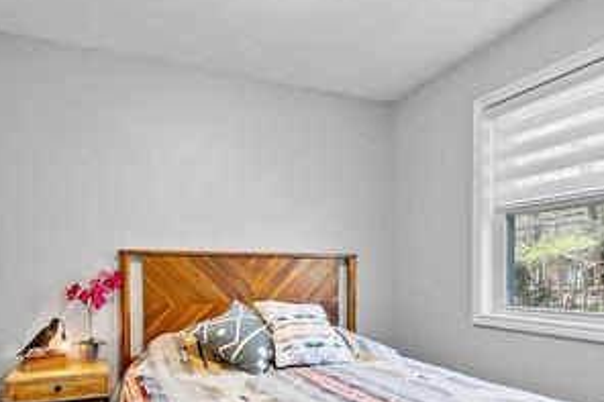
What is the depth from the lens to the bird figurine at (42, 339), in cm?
256.2
